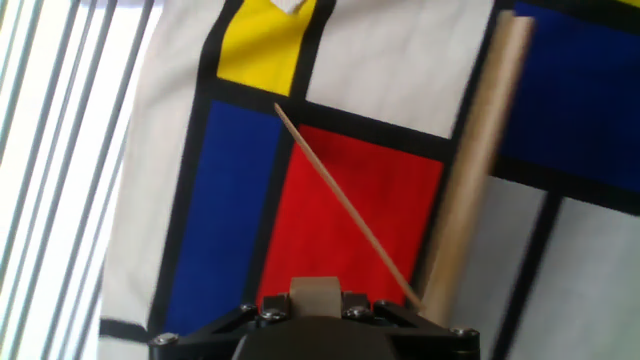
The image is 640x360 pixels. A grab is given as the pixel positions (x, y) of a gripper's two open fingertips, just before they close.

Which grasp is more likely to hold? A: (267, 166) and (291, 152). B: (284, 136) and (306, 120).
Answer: B

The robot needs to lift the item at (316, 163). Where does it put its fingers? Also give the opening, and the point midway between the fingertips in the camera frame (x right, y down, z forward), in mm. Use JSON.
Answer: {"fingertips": [[291, 145], [312, 130]], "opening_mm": 29, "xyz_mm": [-24, -43, 510]}

